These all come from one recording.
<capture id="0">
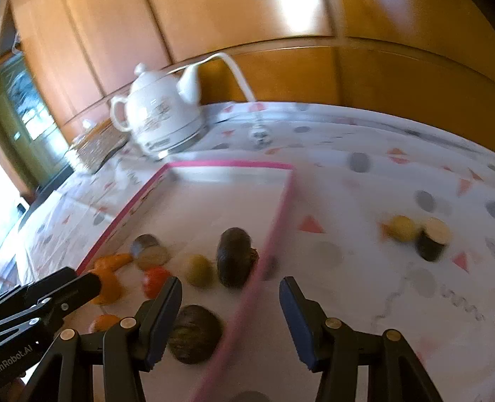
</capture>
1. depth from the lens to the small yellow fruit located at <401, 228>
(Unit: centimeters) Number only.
16.3
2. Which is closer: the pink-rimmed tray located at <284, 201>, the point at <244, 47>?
pink-rimmed tray located at <284, 201>
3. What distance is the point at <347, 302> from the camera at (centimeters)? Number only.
14.2
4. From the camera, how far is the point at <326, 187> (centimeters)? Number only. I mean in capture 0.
23.8
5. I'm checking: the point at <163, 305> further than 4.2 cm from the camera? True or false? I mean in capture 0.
True
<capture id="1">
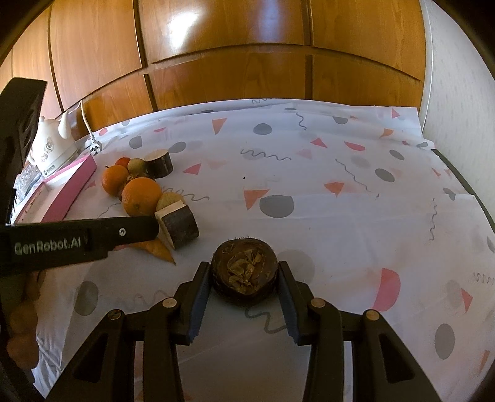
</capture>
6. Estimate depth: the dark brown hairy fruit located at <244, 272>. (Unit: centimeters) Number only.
10.2
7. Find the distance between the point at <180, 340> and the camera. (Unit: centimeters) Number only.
6.1
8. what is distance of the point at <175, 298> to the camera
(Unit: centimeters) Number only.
8.0
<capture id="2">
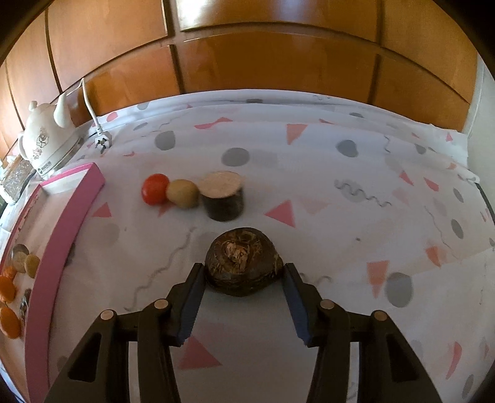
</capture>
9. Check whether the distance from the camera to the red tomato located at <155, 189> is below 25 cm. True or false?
True
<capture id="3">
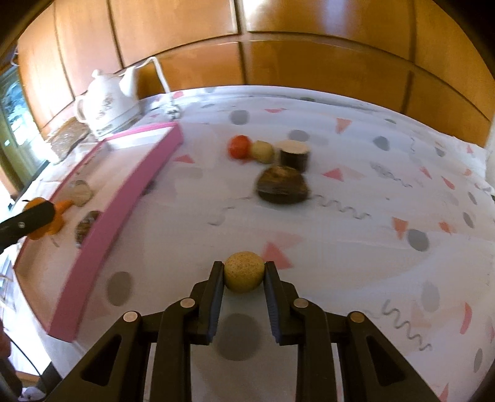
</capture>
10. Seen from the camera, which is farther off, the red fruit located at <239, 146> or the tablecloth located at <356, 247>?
red fruit
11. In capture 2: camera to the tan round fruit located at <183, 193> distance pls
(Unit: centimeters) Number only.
15.1
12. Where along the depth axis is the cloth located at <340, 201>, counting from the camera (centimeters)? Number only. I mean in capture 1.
16.4
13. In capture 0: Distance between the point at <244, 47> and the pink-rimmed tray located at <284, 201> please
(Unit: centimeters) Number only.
35.0
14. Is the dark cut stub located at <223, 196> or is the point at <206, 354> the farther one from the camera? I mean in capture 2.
dark cut stub located at <223, 196>
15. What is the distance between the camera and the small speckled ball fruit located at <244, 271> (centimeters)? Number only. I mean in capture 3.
10.5
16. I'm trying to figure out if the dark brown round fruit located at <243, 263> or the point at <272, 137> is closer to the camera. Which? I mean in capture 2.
dark brown round fruit located at <243, 263>
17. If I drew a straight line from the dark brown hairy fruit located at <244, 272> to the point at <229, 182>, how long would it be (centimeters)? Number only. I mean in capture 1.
11.9
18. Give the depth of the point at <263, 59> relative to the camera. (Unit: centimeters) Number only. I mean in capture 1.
31.5
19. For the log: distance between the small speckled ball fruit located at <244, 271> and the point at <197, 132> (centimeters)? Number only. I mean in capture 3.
24.2
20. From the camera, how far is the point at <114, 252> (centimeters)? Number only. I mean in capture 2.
13.3
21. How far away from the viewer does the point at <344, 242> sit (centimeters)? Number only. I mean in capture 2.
13.3
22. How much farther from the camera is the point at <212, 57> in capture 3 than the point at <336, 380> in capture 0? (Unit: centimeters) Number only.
27.9
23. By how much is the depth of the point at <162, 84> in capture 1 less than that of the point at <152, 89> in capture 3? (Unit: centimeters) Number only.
5.5
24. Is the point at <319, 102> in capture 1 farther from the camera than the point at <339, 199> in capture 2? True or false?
True
